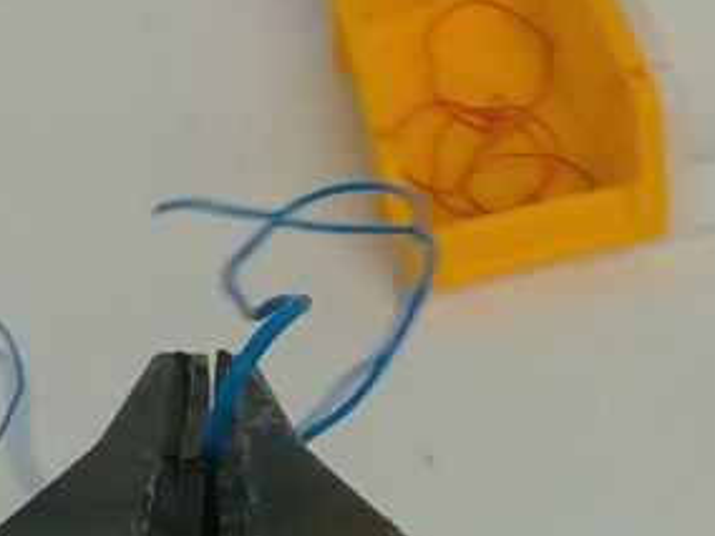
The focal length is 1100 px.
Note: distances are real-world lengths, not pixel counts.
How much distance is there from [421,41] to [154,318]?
0.199 meters

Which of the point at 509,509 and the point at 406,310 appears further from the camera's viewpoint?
the point at 406,310

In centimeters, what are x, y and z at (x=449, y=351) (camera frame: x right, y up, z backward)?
(4.0, -3.9, -52.5)

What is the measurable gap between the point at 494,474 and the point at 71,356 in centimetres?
21.2

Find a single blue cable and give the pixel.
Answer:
(255, 353)

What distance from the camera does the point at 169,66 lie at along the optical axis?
22.86 inches

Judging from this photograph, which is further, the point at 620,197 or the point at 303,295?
the point at 303,295

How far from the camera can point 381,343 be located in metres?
0.528

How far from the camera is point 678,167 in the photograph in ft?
1.727

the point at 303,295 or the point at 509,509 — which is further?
the point at 303,295

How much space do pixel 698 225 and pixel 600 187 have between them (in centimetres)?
4.7

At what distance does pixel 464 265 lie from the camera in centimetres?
49.8

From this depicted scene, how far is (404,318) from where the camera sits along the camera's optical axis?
0.530 metres

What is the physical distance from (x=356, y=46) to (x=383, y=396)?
0.163 metres

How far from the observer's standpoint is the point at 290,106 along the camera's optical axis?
568 mm

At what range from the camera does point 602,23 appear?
1.595 feet

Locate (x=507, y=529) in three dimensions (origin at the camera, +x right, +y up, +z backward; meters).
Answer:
(0.063, -0.115, -0.489)

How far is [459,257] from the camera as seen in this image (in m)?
0.495
